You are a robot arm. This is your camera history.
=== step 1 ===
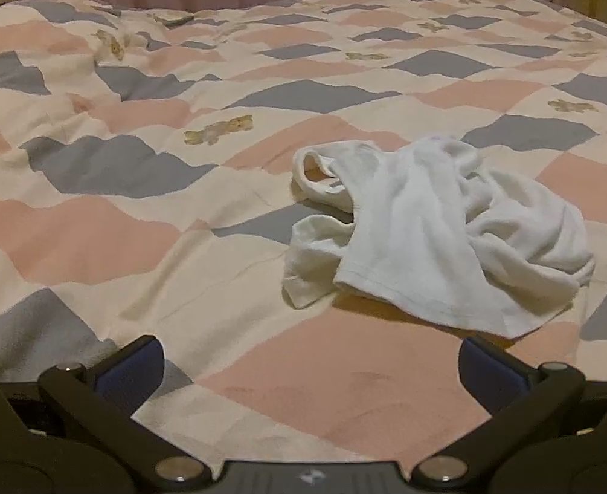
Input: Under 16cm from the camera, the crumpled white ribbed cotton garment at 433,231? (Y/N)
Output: N
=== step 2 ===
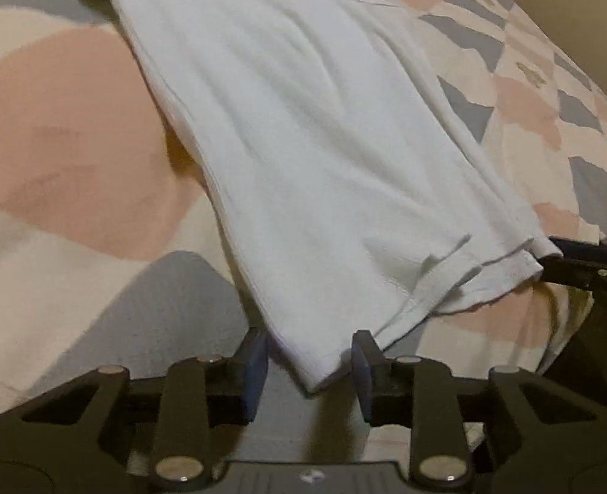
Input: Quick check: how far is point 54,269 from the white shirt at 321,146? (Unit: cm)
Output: approx. 15.3cm
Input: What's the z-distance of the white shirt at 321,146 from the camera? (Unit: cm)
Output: approx. 24.0cm
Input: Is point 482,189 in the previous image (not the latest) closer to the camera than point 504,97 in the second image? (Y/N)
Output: Y
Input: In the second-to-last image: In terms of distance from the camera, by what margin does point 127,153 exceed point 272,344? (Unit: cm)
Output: approx. 20.9cm
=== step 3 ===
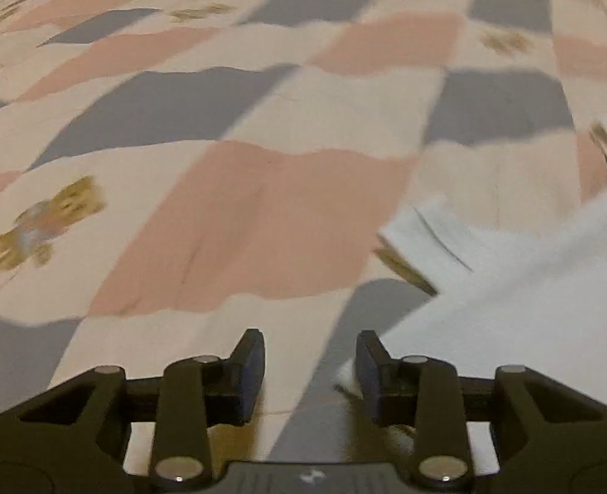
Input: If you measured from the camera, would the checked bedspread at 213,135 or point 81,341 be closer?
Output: point 81,341
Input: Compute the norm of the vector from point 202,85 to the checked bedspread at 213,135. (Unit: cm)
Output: approx. 8.1cm
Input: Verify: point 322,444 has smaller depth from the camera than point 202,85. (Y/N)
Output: Y
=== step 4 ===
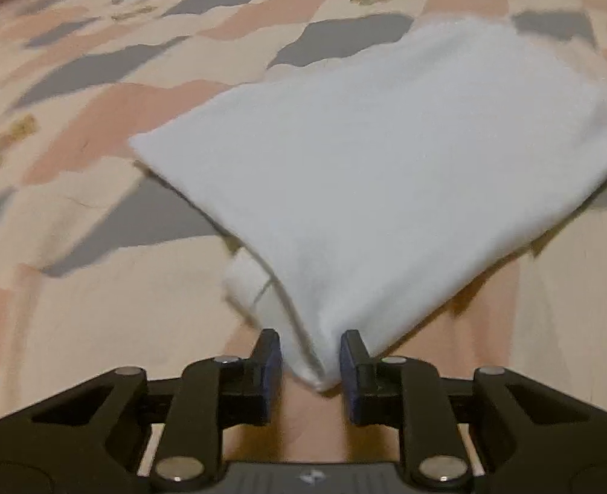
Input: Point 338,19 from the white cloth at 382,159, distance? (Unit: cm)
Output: approx. 31.8cm
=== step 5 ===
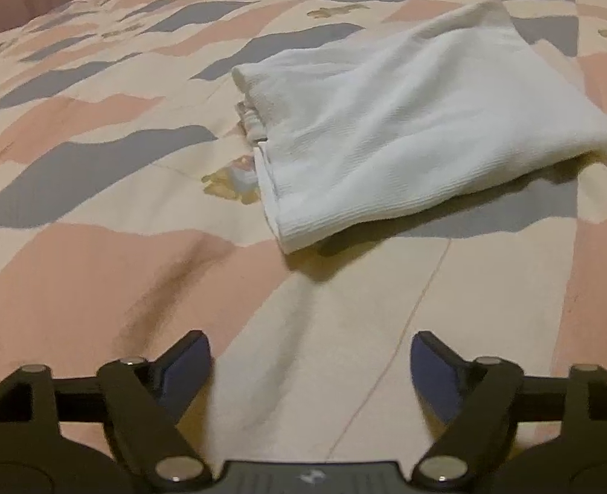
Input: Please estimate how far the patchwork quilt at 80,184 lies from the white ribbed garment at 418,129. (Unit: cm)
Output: approx. 19.9cm
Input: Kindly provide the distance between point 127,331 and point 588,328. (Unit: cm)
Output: approx. 18.4cm
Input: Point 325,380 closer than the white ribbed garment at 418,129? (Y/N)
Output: Y
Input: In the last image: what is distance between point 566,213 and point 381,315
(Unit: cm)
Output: approx. 11.7cm
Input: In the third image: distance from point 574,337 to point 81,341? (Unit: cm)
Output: approx. 23.3cm
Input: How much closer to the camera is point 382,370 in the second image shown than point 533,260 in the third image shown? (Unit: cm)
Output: 9.2cm
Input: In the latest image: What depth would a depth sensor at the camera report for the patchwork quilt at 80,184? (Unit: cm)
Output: approx. 23.9cm
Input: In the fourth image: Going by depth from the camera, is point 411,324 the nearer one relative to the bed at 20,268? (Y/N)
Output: Y
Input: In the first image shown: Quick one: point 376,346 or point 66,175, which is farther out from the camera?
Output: point 66,175
